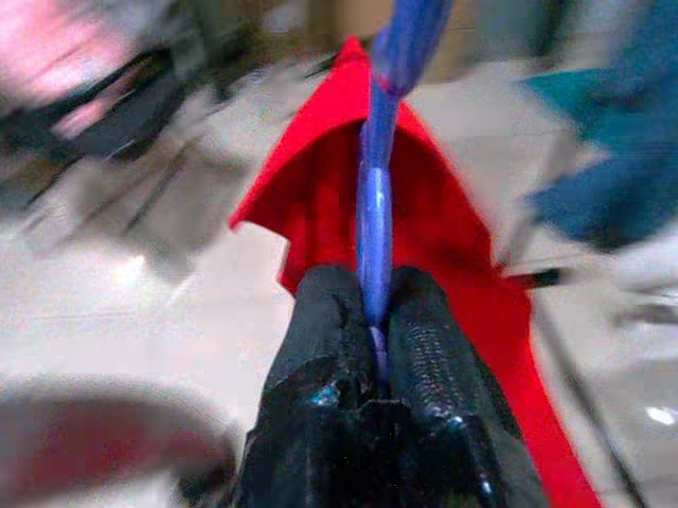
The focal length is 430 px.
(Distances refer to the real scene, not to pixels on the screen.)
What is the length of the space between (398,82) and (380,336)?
0.137 feet

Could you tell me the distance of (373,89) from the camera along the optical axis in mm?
69

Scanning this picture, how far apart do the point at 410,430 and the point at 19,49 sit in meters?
1.05

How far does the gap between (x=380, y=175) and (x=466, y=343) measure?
32 millimetres

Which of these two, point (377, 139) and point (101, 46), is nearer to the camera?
point (377, 139)

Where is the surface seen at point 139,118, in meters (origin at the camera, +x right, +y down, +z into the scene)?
(-0.414, -0.268, 0.912)

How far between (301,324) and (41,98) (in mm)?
1038

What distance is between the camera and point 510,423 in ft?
0.20

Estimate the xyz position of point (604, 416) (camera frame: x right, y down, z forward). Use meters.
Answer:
(0.537, 0.343, 0.839)

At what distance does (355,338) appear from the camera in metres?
0.07

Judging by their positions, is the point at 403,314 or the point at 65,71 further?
the point at 65,71

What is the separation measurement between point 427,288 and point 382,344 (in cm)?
1.4

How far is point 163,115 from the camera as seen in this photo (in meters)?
0.92

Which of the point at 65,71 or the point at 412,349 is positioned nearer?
the point at 412,349

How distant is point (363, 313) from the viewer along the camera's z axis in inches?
2.95

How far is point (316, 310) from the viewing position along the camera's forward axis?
7.2cm

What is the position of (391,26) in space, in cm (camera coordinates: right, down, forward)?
(0.8, -3.1, 6.0)

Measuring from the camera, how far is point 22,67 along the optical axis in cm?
83.3

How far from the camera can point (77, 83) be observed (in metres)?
0.87

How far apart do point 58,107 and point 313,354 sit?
1.04m

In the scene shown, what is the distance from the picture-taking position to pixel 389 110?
0.07 m
